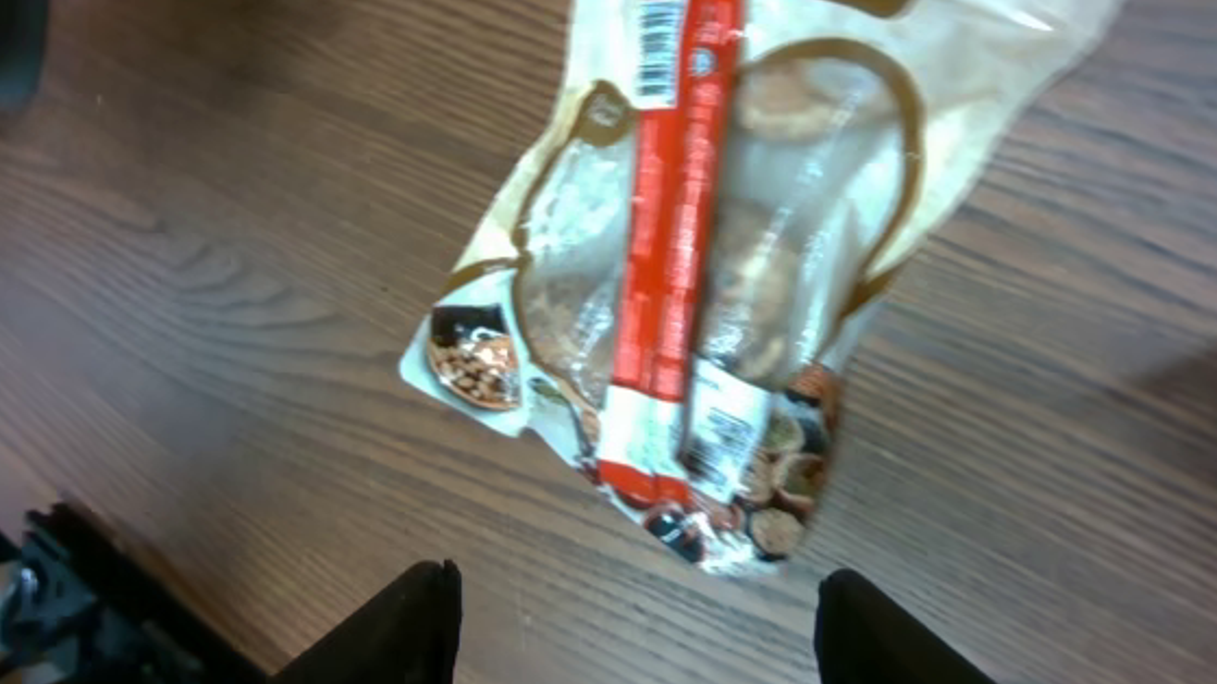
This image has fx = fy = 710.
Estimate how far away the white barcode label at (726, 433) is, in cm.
20.7
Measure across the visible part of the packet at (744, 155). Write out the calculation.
Real size ≈ 13.2 cm
Edges: (570, 51), (908, 253)
Size in the image = √((908 − 570)² + (253 − 51)²) = 394 px
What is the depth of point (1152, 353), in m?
0.188
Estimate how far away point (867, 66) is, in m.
0.184
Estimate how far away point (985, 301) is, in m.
0.203
